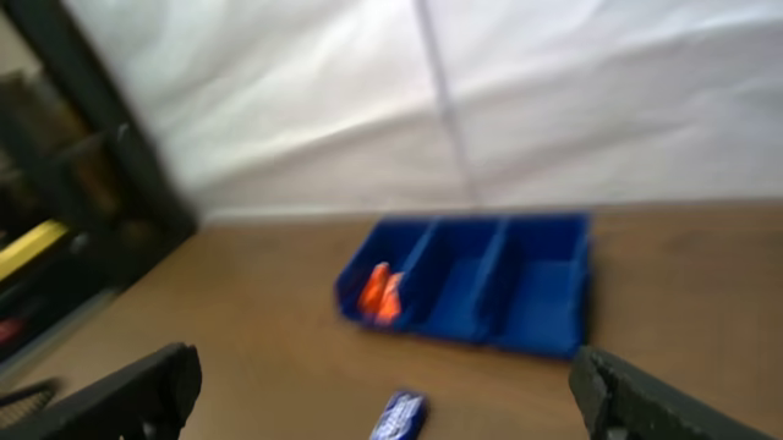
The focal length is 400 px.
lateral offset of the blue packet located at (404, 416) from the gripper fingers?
Right: 1.1 centimetres.
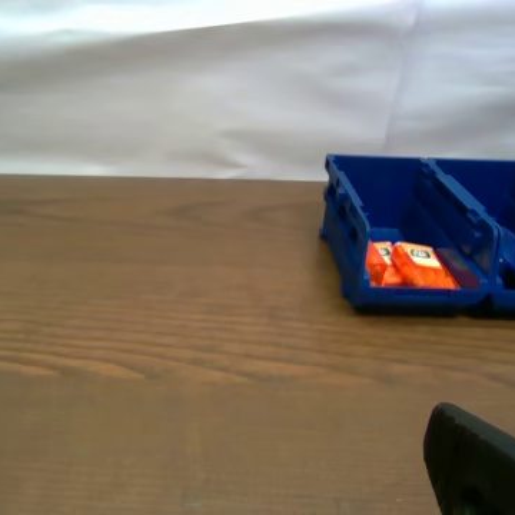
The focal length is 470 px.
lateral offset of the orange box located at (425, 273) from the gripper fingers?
Right: 17.2 centimetres.
